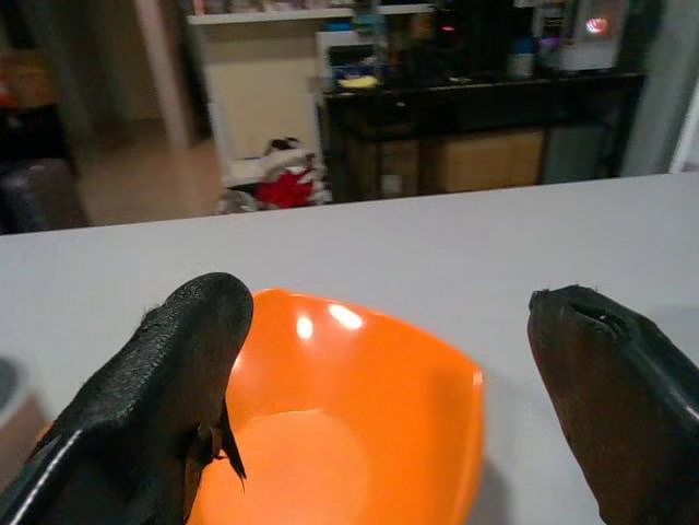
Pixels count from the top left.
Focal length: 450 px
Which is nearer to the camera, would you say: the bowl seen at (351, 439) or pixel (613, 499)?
Should be pixel (613, 499).
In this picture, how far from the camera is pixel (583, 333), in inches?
Estimated at 3.1 inches.
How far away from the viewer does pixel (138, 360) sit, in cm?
About 6.4 centimetres from the camera.
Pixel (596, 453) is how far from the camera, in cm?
Its depth is about 7.8 centimetres.
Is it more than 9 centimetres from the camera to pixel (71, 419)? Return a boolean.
false
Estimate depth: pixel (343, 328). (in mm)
286 millimetres, roughly.
